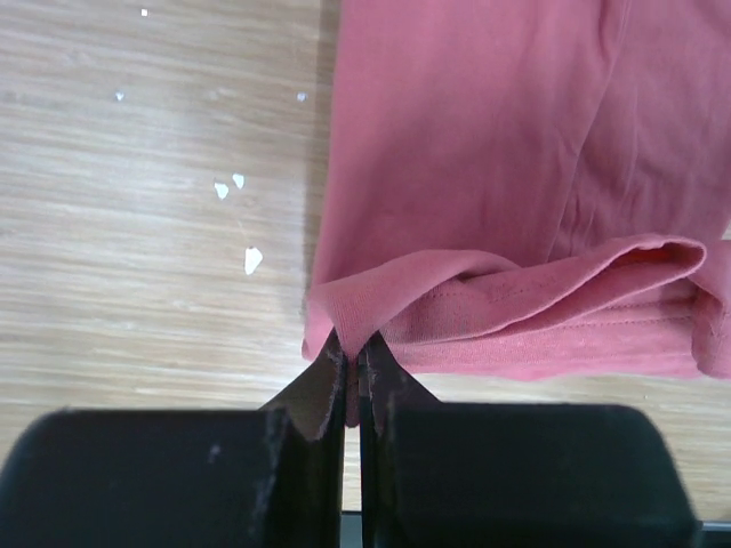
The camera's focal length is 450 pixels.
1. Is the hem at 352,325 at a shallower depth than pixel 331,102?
yes
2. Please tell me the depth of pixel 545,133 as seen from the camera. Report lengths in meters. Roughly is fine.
~0.22 meters
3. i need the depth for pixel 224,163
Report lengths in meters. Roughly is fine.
~0.22 meters
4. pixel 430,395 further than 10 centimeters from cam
no
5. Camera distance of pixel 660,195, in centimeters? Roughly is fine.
~24 centimeters
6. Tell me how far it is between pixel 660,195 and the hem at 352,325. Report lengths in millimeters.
~210 millimeters
